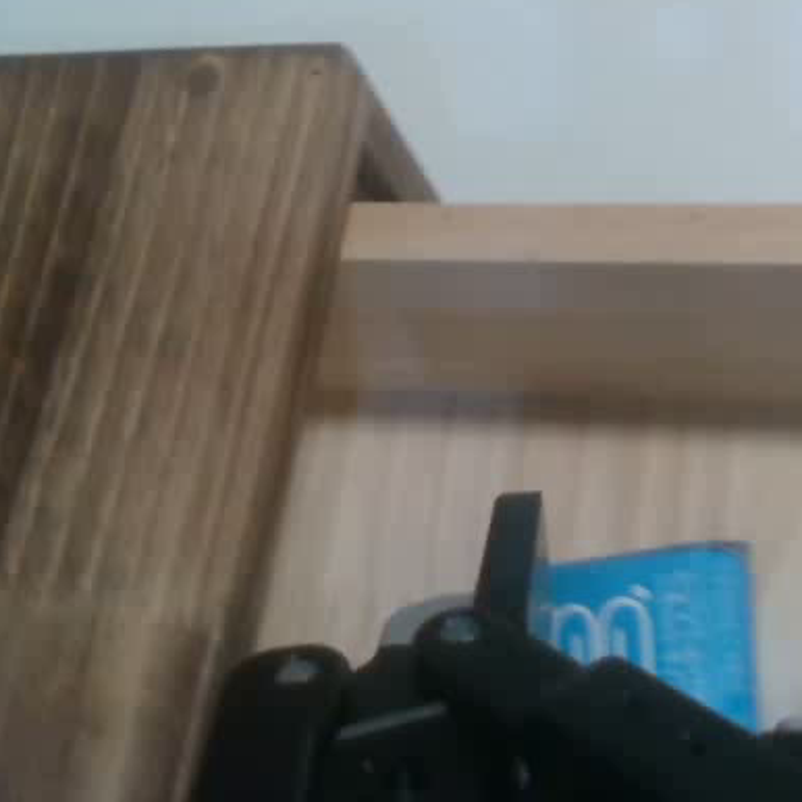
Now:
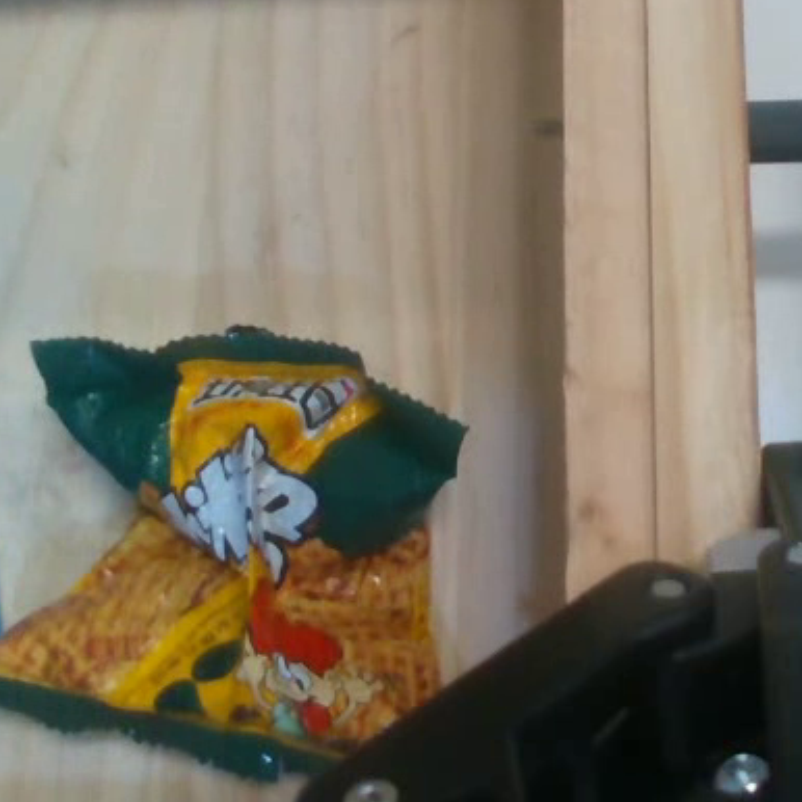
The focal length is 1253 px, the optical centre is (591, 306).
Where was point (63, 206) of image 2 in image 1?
out of view
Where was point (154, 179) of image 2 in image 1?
out of view
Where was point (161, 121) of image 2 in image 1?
out of view
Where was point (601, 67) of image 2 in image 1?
out of view
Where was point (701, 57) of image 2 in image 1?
out of view
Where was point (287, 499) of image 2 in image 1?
out of view
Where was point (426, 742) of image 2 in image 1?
on the gripper
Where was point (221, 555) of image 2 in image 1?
out of view
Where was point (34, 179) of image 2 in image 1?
out of view
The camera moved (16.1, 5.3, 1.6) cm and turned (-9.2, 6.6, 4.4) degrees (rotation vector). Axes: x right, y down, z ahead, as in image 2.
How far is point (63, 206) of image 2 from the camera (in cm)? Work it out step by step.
Same point in image 1: out of view, so can't triangulate
Depth ≈ 30.9 cm
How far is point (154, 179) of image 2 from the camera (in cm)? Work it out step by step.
Same point in image 1: out of view, so can't triangulate
Depth ≈ 30.9 cm
